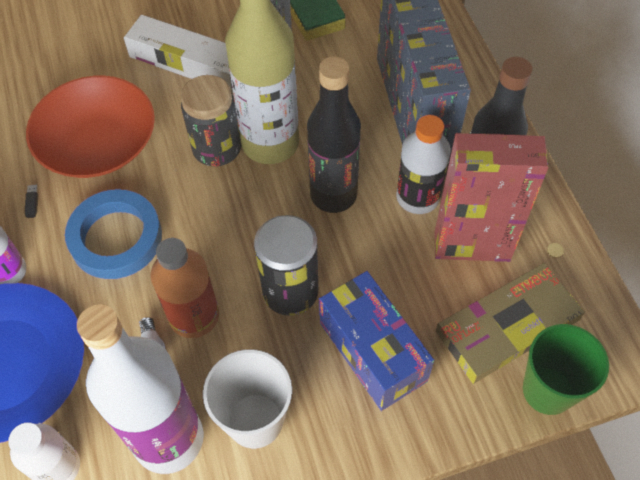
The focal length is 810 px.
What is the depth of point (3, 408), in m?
0.878
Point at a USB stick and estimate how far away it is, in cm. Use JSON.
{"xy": [31, 201], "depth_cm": 100.4}
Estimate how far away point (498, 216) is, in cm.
87.7
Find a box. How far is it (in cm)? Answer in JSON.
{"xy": [177, 49], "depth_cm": 108.8}
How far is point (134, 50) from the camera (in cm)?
111.6
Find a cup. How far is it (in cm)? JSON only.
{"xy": [563, 368], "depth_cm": 88.2}
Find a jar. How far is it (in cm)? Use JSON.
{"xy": [211, 120], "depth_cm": 95.7}
